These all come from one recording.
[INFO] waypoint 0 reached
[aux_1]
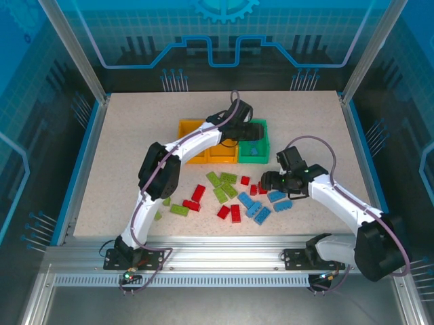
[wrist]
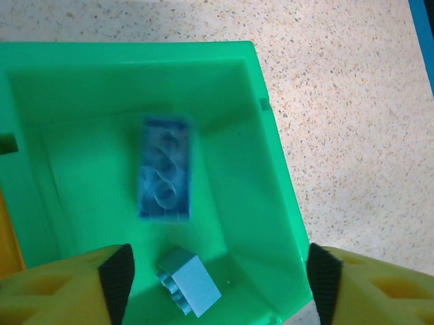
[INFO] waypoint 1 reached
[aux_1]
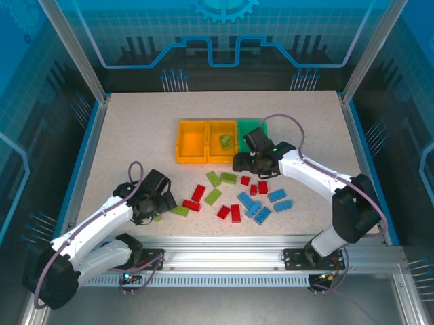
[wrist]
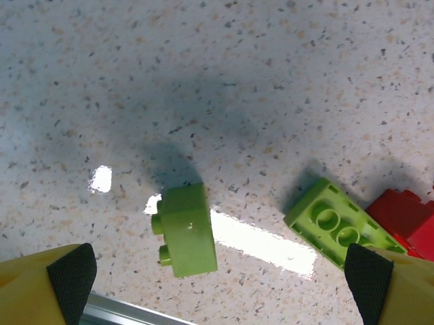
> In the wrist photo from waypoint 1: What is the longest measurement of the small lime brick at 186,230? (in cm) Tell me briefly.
Lengthwise, the small lime brick at 186,230 comes in at around 4.2 cm.
